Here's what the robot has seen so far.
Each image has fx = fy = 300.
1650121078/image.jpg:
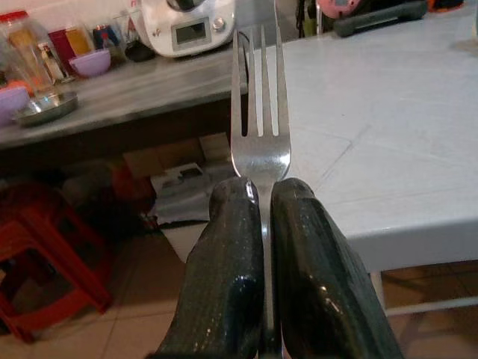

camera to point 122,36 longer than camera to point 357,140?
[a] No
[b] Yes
[b] Yes
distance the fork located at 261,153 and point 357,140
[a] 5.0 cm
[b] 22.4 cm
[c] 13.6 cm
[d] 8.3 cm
[b] 22.4 cm
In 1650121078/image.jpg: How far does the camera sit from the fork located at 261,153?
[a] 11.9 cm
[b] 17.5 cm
[a] 11.9 cm
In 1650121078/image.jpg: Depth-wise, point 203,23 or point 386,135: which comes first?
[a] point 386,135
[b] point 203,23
[a] point 386,135
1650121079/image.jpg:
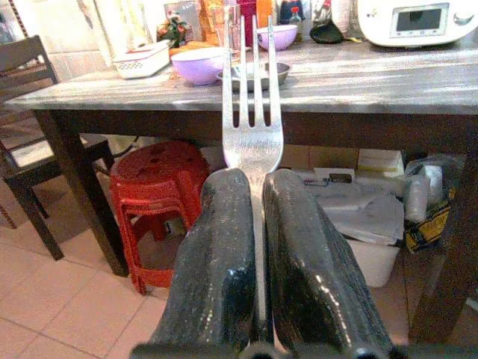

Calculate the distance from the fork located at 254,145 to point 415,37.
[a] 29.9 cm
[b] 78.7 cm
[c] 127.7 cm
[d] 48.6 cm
[b] 78.7 cm
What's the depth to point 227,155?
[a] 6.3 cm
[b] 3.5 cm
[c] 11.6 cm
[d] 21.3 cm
[c] 11.6 cm
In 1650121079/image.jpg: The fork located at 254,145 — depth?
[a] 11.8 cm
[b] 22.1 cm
[a] 11.8 cm
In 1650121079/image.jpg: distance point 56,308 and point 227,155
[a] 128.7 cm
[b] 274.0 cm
[a] 128.7 cm
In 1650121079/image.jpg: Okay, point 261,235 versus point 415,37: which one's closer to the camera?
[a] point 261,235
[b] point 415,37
[a] point 261,235
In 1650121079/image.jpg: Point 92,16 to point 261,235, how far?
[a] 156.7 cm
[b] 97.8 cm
[a] 156.7 cm
